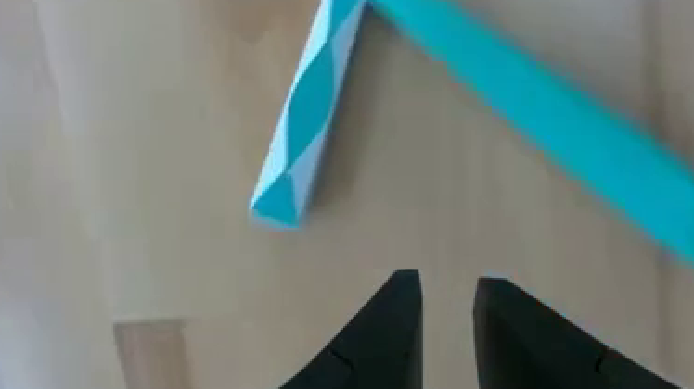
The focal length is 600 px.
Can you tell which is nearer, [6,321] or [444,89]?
[444,89]

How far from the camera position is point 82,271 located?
18.9 cm

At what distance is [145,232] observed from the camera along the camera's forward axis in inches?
7.19

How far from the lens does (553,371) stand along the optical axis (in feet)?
0.219

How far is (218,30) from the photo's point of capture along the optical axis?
0.165 m

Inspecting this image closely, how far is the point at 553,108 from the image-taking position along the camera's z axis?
14.3 centimetres

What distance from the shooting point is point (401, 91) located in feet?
0.523

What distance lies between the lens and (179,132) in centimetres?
17.4

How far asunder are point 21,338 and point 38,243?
3.4cm

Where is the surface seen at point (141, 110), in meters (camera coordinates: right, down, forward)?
(-0.057, -0.024, 0.174)

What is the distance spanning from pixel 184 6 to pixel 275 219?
0.063 m

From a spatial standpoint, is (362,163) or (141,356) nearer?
(362,163)

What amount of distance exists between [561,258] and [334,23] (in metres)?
0.087

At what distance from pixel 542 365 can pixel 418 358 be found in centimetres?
1.8

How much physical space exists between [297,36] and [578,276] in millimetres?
101

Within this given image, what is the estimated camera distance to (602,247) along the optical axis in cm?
15.9

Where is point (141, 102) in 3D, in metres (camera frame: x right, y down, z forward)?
(-0.057, -0.026, 0.174)

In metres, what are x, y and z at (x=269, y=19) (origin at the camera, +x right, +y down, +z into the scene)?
(-0.020, -0.047, 0.162)

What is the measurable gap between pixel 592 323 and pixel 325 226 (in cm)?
8.0

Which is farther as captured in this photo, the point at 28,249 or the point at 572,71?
the point at 28,249

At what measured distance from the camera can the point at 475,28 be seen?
0.142 meters
